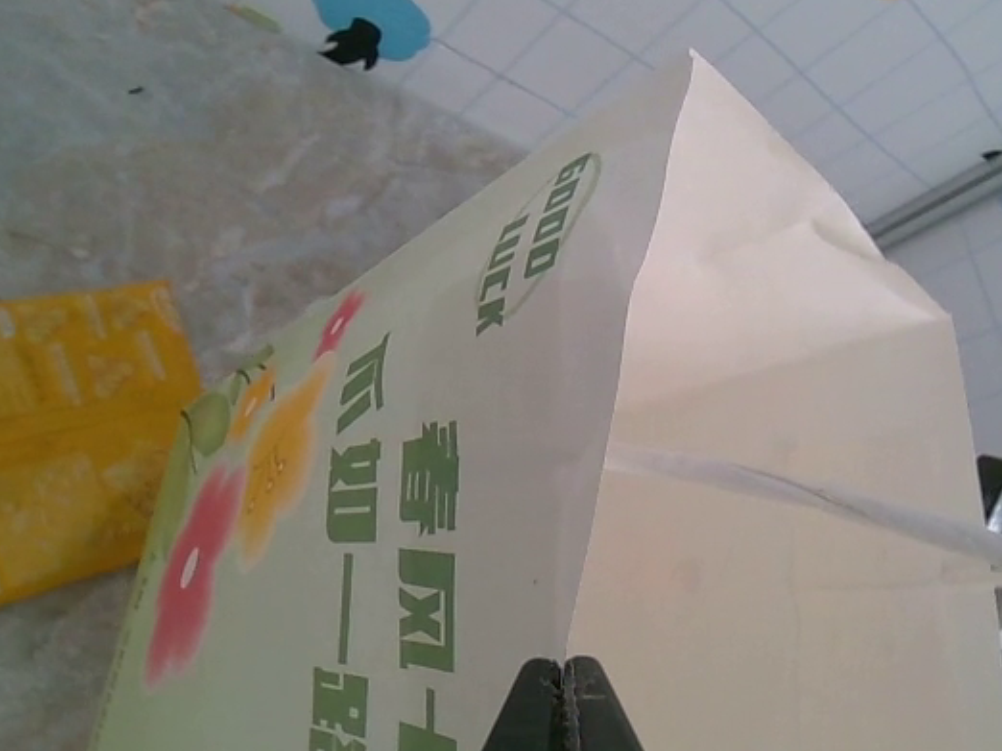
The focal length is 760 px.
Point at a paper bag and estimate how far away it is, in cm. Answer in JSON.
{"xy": [405, 525], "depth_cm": 13.9}
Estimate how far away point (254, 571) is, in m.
0.188
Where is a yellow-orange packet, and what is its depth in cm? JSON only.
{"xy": [64, 390], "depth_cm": 32.5}
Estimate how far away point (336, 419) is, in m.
0.180
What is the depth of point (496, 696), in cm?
10.8
